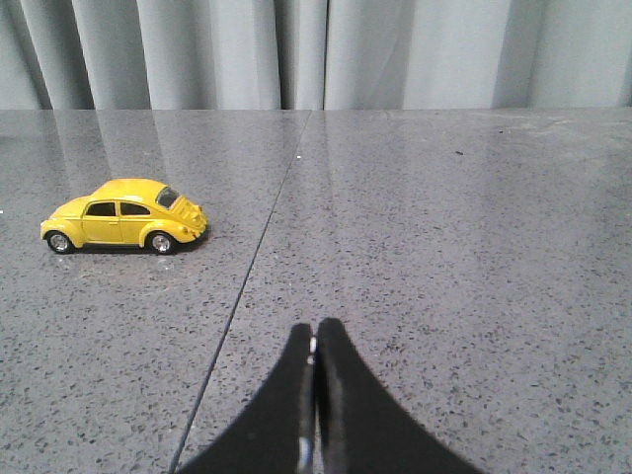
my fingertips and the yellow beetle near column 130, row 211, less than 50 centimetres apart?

Yes

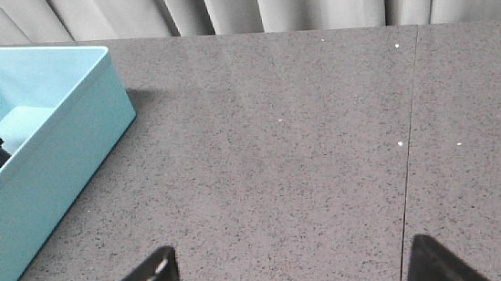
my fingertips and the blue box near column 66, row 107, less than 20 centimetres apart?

No

